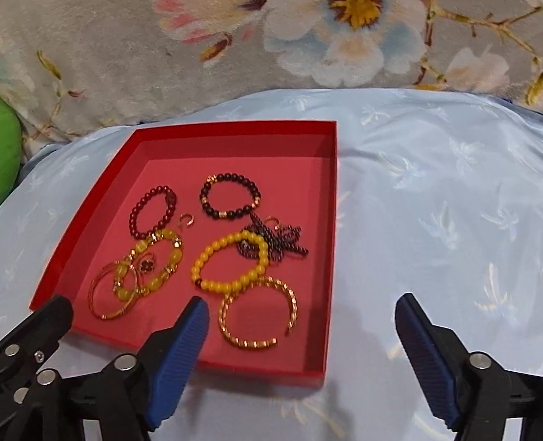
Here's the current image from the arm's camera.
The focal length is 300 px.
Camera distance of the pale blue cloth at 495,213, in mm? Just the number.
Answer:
248
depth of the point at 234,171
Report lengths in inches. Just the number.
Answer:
13.0
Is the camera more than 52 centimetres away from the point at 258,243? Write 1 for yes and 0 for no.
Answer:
0
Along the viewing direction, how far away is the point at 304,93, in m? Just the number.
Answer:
0.393
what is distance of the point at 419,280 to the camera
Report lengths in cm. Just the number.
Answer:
21.6
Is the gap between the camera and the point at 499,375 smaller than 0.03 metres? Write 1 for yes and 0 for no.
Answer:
0
